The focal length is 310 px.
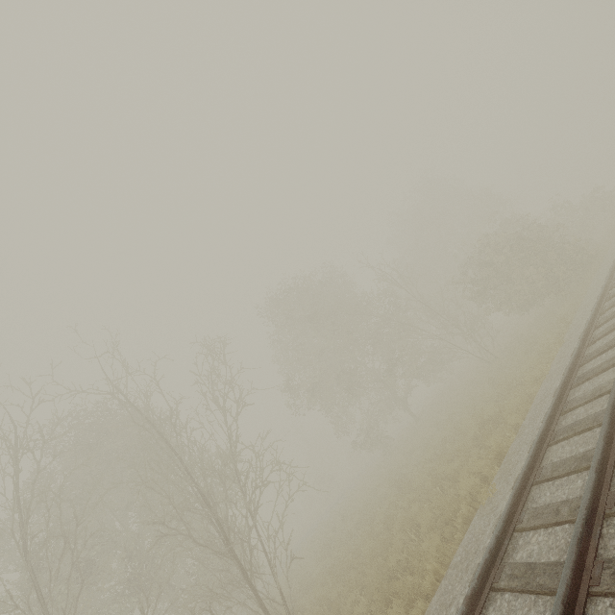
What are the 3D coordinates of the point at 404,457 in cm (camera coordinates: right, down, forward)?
(600, 934, 1909)

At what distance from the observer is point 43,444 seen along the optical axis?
472 inches

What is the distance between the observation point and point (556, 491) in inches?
189

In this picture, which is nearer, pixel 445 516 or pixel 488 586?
pixel 488 586

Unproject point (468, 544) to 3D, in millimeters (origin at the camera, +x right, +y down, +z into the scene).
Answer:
(3134, 4613, 5988)

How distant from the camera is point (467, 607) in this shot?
4.11m

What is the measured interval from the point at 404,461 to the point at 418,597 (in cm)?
1270

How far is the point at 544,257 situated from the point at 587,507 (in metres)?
17.9

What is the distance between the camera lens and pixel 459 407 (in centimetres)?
1772

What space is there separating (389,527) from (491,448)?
4943mm

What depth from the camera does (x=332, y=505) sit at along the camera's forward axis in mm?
29953

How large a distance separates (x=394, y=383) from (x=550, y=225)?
1941 centimetres

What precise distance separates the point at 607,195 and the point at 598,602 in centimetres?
3470

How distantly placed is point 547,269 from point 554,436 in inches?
624

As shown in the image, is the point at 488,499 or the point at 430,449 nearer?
the point at 488,499

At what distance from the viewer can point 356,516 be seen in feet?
53.0

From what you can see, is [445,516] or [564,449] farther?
[445,516]

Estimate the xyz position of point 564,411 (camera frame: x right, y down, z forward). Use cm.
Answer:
(541, 219, 647)

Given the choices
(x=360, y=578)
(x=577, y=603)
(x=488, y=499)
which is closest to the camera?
(x=577, y=603)

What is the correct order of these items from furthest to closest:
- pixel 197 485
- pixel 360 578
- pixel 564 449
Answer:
pixel 197 485 > pixel 360 578 > pixel 564 449

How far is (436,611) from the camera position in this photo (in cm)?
521

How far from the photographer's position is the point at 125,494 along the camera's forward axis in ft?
57.7
